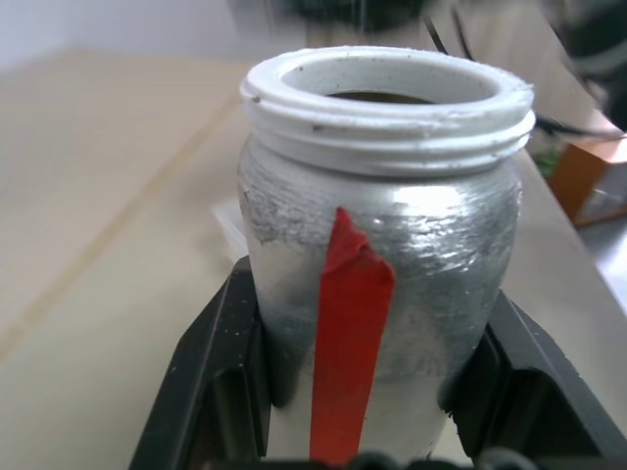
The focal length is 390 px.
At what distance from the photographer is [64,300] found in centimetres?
24.4

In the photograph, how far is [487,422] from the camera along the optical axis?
0.065 metres

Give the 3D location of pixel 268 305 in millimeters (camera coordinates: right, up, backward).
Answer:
(-7, -11, -63)

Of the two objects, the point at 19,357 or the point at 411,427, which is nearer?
the point at 411,427

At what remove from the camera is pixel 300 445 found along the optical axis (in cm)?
7.6

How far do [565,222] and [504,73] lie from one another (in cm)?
33.6

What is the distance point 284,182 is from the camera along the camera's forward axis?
0.185 ft

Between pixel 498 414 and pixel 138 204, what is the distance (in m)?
0.322

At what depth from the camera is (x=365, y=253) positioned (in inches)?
2.08

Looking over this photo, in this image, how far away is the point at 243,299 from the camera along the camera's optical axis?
0.227 feet

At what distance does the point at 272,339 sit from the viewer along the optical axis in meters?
0.066

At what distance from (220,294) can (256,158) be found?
0.027 metres

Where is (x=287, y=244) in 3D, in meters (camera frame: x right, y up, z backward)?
(-0.004, -0.001, -0.057)

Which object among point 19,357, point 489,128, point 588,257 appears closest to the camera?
point 489,128

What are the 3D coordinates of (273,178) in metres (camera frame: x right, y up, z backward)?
(-0.006, 0.009, -0.057)

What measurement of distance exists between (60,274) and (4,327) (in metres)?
0.045

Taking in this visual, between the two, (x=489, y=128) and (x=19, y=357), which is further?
(x=19, y=357)

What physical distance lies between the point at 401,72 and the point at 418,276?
3.8cm

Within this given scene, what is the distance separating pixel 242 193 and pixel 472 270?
0.121ft

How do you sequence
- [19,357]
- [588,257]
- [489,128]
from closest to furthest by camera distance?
[489,128] < [19,357] < [588,257]

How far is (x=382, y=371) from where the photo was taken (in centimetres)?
6.0

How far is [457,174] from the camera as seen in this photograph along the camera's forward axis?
53 mm
